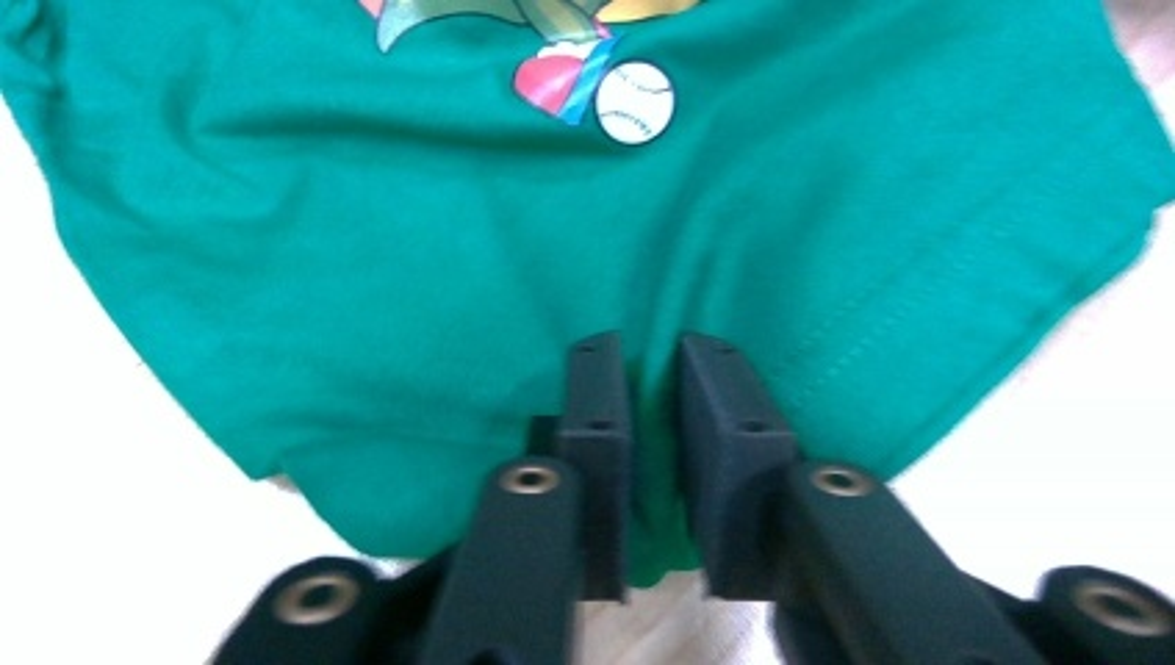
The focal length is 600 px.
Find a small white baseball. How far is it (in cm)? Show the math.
Pixel: (635, 103)
Endpoints: (597, 102), (672, 102)
Size in the image = 672 - 597 = 75 px
Physical size ~ 1.6 cm
Distance from the camera = focal length * physical size / size in the image = 600 * 1.6 / 75 = 12.8 cm
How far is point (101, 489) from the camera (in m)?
0.113
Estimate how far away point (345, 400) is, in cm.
10.5
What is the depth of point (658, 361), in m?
0.102
